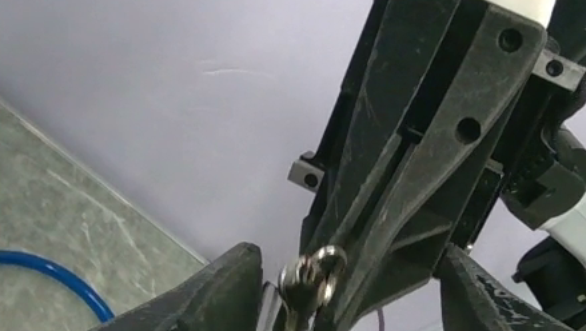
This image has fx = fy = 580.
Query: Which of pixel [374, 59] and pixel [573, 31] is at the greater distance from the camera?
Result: Pixel [573, 31].
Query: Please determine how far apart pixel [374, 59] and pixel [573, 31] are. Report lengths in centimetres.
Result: About 12.4 cm.
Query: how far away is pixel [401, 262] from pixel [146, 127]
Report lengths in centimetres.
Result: About 61.9 cm.
